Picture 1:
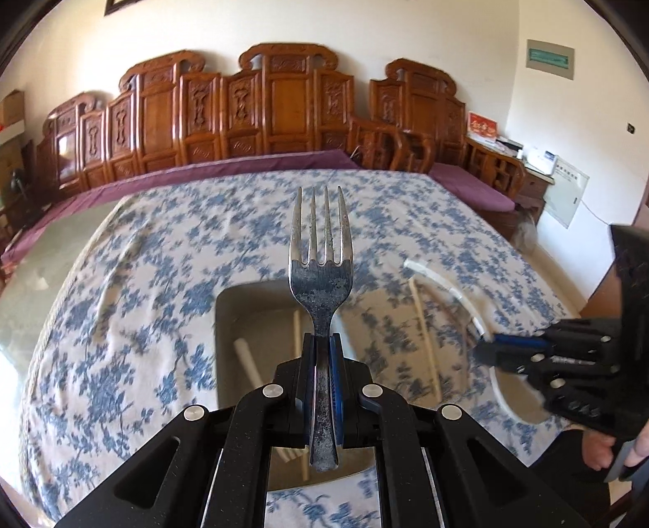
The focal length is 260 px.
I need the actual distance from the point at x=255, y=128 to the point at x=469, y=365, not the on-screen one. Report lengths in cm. 131.8 centimetres
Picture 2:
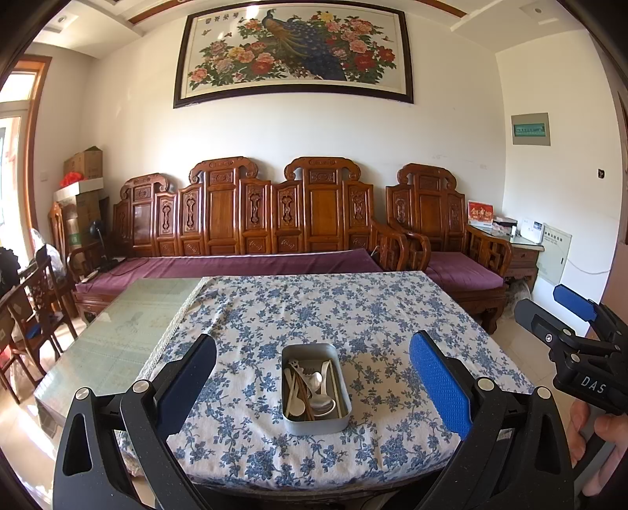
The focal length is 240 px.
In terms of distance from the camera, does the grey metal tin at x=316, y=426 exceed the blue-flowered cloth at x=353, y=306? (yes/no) No
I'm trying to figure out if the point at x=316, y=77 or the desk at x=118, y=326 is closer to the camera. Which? The desk at x=118, y=326
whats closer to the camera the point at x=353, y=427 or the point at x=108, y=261 The point at x=353, y=427
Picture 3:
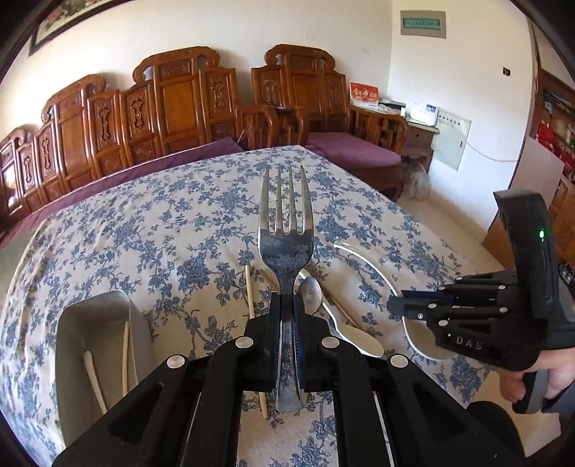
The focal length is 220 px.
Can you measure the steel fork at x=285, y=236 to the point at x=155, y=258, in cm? 27.5 centimetres
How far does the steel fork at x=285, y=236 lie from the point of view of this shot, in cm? 12.4 centimetres
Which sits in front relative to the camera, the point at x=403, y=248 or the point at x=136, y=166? The point at x=403, y=248
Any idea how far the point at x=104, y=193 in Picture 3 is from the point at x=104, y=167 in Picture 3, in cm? 70.7 centimetres
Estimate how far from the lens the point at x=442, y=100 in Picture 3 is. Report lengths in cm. 108.6 centimetres
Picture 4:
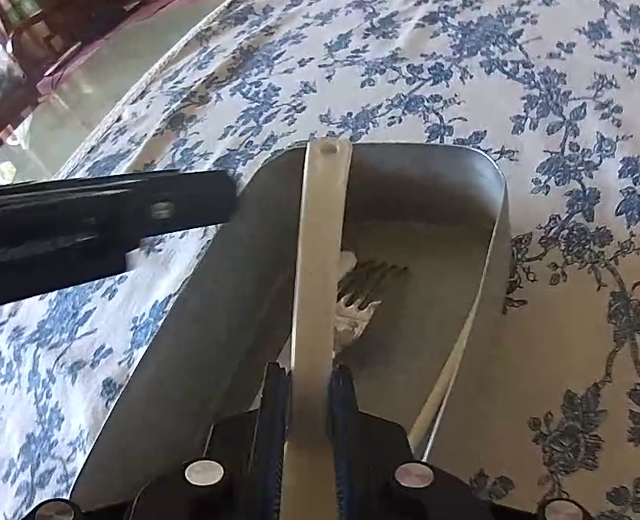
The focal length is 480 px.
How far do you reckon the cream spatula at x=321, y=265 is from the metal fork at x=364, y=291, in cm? 10.9 centimetres
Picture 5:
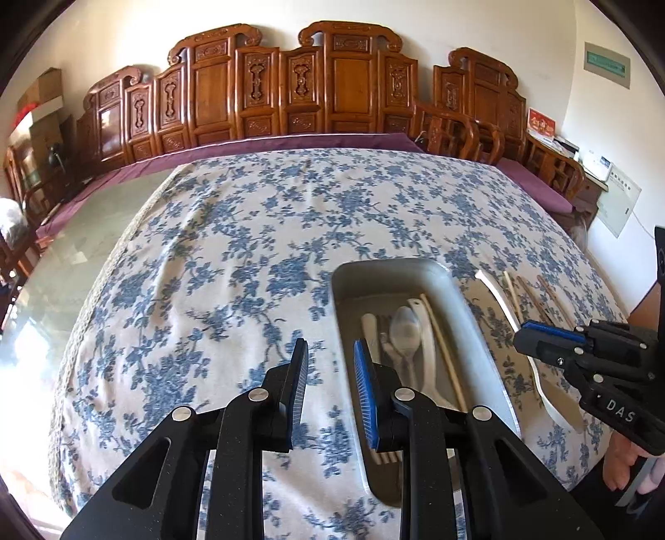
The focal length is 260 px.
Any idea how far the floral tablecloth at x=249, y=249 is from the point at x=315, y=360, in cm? 18.2 centimetres
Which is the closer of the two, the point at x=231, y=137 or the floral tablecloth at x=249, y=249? The floral tablecloth at x=249, y=249
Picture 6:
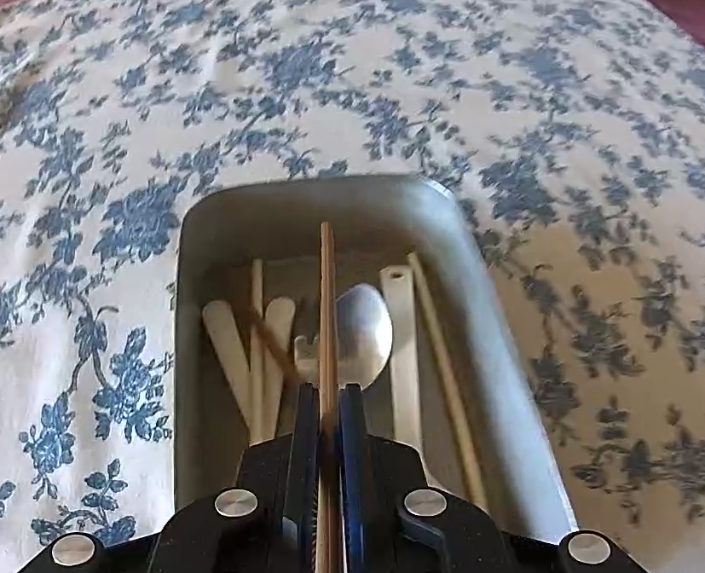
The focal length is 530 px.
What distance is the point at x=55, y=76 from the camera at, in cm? 39.4 centimetres
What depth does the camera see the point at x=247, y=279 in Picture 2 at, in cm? 97.3 centimetres
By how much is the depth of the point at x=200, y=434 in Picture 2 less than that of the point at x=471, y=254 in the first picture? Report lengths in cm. 11.6 centimetres
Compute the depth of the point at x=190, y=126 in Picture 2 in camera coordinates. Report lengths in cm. 140.2 centimetres
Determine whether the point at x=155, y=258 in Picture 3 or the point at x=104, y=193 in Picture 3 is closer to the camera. The point at x=155, y=258 in Picture 3
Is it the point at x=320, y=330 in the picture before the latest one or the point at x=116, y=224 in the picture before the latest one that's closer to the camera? The point at x=320, y=330 in the picture before the latest one
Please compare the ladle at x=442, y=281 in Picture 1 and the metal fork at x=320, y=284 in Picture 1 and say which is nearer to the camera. The metal fork
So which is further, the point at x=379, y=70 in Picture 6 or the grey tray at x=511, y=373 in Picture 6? The point at x=379, y=70 in Picture 6
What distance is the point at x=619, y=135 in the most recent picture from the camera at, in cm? 37.4 centimetres
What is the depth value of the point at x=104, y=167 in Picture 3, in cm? 89.1 centimetres
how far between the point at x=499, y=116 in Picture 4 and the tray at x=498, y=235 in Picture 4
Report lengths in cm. 14.9 centimetres
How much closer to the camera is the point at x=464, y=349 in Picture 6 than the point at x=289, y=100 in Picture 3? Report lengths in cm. 95.9 centimetres
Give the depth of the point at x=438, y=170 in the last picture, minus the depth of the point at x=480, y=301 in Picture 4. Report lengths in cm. 17.8 centimetres
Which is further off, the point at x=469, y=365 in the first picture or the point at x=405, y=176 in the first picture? The point at x=405, y=176 in the first picture
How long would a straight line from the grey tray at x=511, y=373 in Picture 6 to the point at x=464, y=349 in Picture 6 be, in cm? 5.2 centimetres
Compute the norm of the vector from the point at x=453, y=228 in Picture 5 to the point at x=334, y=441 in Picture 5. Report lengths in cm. 36.2 centimetres
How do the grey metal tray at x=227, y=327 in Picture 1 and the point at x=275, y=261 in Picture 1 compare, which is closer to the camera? The grey metal tray at x=227, y=327 in Picture 1
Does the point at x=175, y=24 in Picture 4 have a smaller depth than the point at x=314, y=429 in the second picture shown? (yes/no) No
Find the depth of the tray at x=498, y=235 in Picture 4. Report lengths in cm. 16.4 centimetres
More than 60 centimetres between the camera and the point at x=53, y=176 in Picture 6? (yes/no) No
